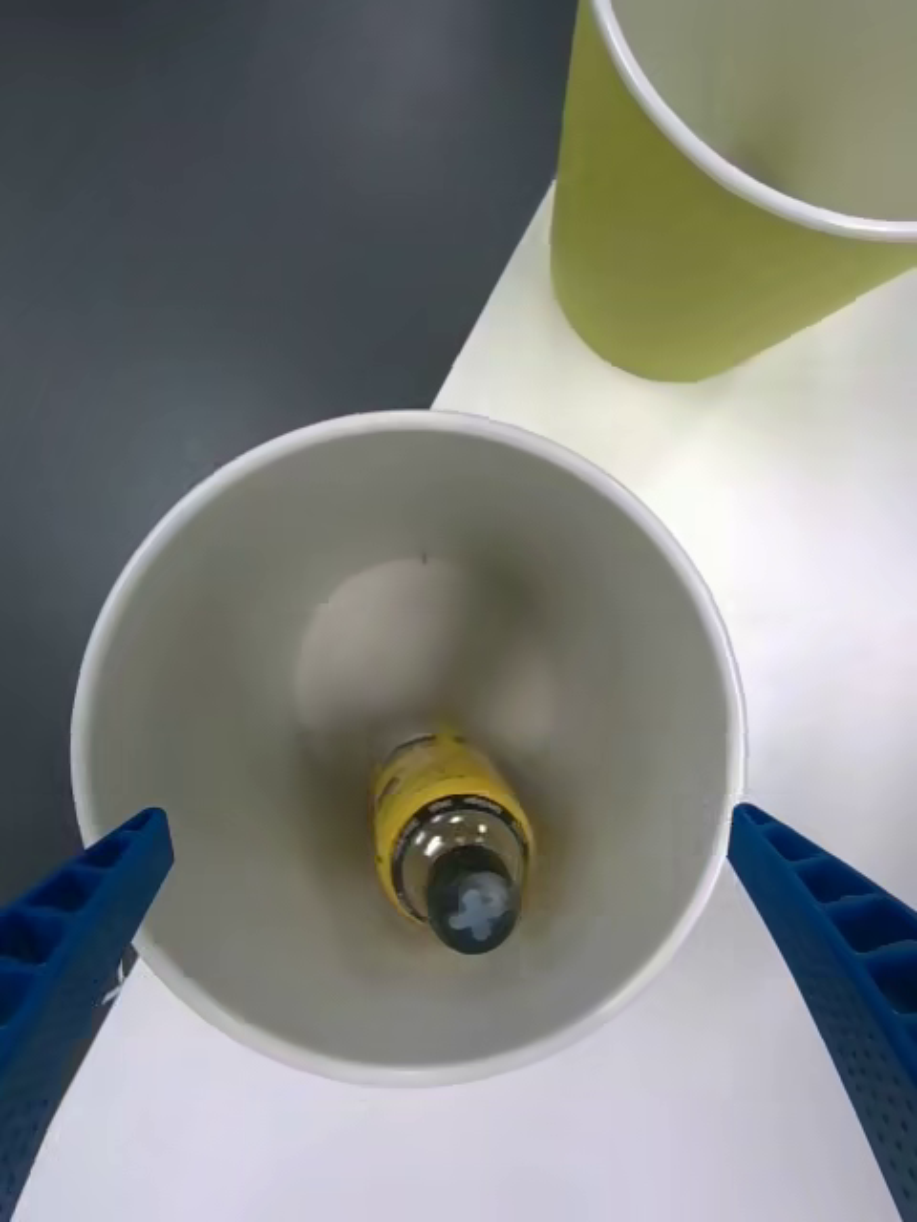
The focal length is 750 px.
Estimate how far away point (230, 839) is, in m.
0.306
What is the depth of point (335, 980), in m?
0.275
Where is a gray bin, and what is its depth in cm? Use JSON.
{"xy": [191, 575], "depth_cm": 26.5}
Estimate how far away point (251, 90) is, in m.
0.465
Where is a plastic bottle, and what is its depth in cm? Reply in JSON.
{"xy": [457, 869], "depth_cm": 26.0}
